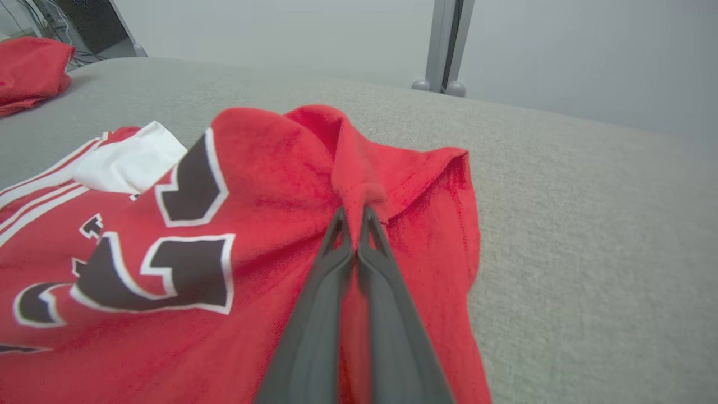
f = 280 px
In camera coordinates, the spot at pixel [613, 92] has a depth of 447 mm.
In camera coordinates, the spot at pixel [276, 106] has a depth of 274 mm.
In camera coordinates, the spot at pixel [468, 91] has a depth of 553 mm.
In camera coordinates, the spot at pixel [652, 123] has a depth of 449 mm.
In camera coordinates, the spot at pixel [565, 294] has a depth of 135 mm.
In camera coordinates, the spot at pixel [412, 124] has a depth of 242 mm.
